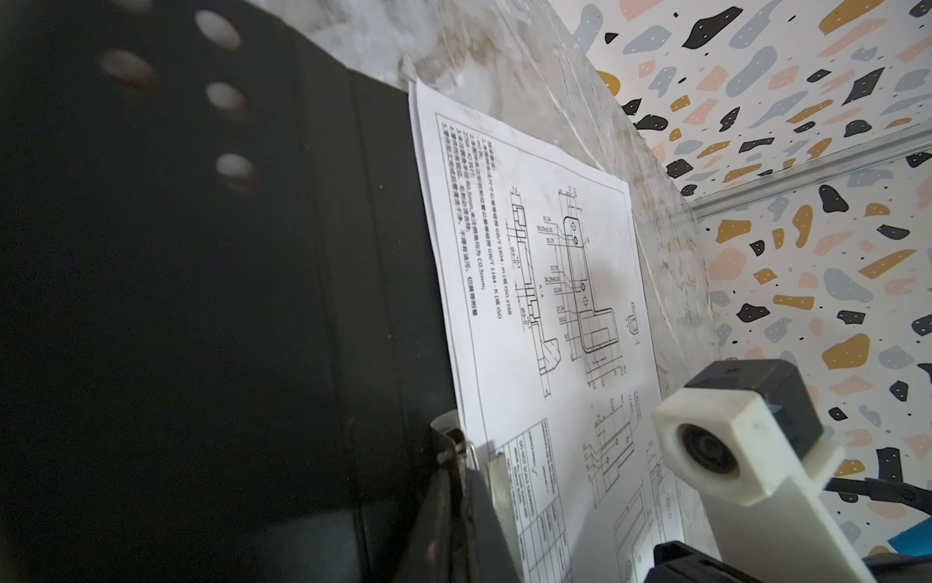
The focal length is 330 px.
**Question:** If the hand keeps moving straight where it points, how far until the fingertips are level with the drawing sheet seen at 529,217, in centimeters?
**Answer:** 9.8 centimeters.

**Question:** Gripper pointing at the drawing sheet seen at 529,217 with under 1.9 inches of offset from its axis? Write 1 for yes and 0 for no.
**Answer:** 0

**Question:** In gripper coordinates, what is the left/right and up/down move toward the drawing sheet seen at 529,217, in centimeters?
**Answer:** Right by 3.6 centimeters, then up by 5.2 centimeters.

